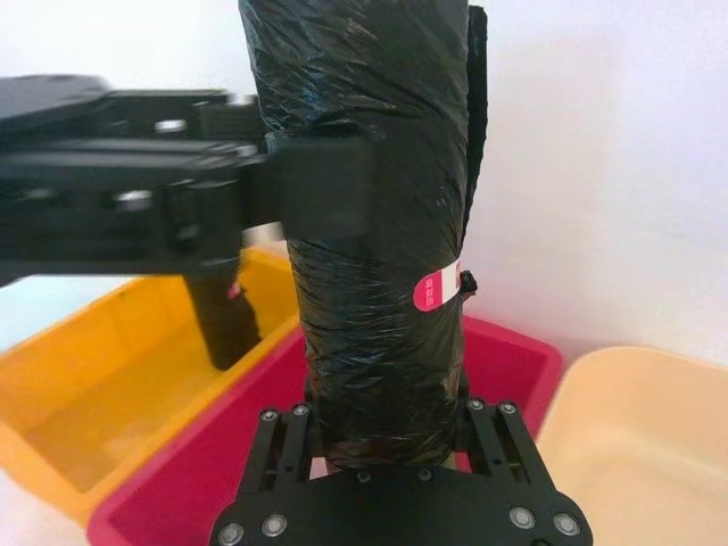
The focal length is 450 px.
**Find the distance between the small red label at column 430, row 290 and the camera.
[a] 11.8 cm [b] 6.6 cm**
[a]

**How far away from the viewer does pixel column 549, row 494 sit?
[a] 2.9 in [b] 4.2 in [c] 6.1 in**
[b]

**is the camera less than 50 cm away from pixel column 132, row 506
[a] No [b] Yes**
[b]

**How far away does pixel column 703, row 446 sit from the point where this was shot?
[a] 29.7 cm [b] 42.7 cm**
[a]

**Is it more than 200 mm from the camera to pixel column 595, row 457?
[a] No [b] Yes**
[b]

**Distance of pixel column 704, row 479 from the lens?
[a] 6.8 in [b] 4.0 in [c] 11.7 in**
[c]

